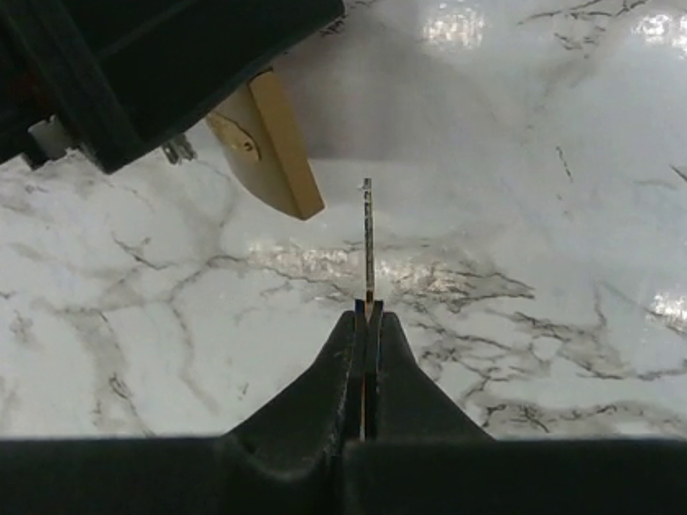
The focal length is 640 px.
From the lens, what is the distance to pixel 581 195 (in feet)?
0.70

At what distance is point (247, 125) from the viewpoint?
0.20 meters

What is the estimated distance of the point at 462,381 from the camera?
24.9cm

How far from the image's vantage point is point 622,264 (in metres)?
0.21

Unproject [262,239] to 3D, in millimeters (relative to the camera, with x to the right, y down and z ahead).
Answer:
(-33, -7, 268)

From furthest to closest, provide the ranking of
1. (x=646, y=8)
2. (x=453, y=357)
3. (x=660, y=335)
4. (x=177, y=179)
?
(x=177, y=179), (x=453, y=357), (x=660, y=335), (x=646, y=8)

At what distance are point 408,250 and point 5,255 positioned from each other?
207 millimetres

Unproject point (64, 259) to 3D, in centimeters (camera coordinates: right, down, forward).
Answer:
(-13.0, 0.1, 31.2)

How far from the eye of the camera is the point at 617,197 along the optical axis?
8.24 inches

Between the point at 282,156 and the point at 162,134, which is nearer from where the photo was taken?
the point at 162,134

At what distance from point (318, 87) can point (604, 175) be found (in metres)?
0.11

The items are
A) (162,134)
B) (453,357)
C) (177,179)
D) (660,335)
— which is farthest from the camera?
(177,179)

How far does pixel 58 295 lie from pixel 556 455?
0.32 meters

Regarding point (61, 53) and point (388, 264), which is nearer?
point (61, 53)

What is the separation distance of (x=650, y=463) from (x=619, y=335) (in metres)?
0.21

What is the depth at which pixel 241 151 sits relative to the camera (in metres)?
0.21

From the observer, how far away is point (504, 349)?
238mm

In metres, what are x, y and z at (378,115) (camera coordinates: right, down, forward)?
(0.013, -0.052, 0.235)

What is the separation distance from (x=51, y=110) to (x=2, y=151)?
0.01 metres

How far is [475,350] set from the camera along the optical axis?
24.3cm

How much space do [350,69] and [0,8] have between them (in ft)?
0.42

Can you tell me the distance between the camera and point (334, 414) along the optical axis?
0.09 metres

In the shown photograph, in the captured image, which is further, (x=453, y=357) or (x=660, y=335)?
(x=453, y=357)
